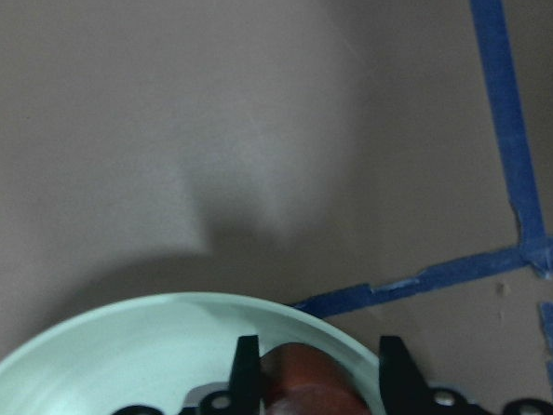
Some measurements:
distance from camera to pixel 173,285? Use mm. 170 mm
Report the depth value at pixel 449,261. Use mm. 160 mm
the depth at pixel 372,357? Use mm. 156 mm
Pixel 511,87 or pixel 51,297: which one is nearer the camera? pixel 511,87
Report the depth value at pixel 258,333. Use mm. 162 mm
